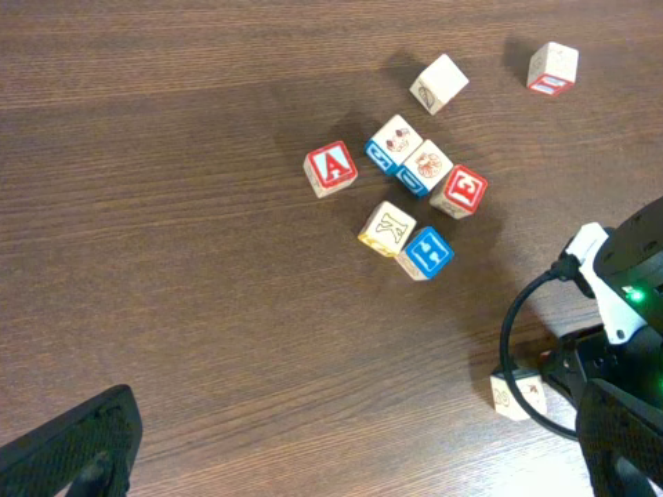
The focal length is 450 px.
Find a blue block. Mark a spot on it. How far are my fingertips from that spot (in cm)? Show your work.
Where the fingertips would meet: at (357, 407), depth ~ 9.5 cm
Blue block: at (430, 253), depth ~ 34.6 cm
Forward = object depth - fingertip depth = 34.6 - 9.5 = 25.1 cm
Right of the fingertips ~ 5.4 cm
Down from the fingertips ~ -3.0 cm
Distance = sqrt(forward**2 + right**2 + down**2) = sqrt(25.1**2 + 5.4**2 + (-3.0)**2) = 25.8 cm
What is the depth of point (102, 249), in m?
0.326
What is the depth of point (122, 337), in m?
0.321
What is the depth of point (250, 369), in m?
0.338
